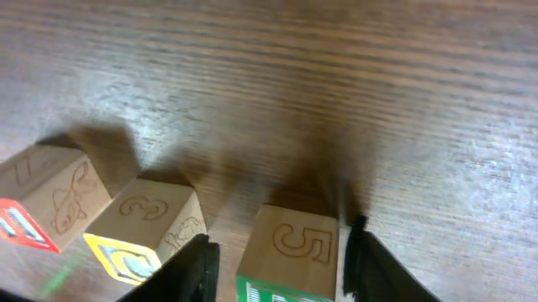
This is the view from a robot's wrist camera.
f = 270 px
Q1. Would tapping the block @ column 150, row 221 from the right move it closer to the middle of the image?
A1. No

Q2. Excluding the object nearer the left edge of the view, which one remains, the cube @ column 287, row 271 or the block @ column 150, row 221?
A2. The cube

